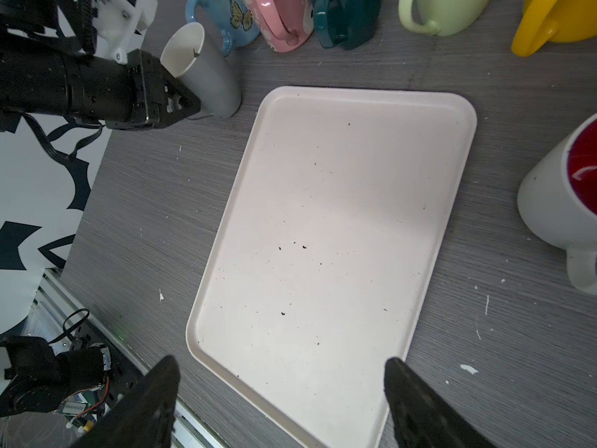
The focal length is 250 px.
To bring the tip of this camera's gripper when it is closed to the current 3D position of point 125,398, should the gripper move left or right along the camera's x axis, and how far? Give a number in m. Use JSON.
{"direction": "left", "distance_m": 0.042}

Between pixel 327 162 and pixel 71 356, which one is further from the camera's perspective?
pixel 71 356

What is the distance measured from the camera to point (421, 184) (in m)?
0.281

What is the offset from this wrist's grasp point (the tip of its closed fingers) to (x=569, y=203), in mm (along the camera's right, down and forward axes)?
(185, -64, 86)

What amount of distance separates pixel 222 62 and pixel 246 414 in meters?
0.434

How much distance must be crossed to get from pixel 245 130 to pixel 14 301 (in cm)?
63.8

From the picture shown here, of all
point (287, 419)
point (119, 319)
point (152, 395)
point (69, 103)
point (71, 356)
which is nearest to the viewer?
point (152, 395)

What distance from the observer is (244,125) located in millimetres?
395

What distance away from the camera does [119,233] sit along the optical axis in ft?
1.539

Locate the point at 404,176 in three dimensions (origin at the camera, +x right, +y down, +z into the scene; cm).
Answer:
(11.6, -4.9, 29.0)

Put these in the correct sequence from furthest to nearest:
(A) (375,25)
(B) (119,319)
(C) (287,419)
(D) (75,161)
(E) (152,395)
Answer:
(D) (75,161)
(B) (119,319)
(A) (375,25)
(C) (287,419)
(E) (152,395)

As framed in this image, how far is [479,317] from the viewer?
0.245m

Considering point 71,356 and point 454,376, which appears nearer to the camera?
point 454,376

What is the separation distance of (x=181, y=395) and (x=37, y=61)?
0.392 meters

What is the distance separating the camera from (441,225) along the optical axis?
26.4cm

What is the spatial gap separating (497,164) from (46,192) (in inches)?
31.43

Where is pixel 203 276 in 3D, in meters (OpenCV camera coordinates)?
(-0.140, 0.072, 0.357)

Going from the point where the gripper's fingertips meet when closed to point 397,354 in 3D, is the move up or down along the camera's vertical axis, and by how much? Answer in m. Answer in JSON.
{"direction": "down", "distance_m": 0.072}

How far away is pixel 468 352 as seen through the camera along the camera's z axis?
0.798 feet

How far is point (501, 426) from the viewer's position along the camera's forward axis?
8.90 inches

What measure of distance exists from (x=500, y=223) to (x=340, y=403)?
233 millimetres

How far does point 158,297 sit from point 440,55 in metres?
0.501

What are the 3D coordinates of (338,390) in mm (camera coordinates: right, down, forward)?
(42, 169, 273)

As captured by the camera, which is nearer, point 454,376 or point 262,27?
point 454,376

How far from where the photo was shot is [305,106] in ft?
1.165

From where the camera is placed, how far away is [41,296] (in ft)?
1.750

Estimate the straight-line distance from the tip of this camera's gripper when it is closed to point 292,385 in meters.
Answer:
0.236
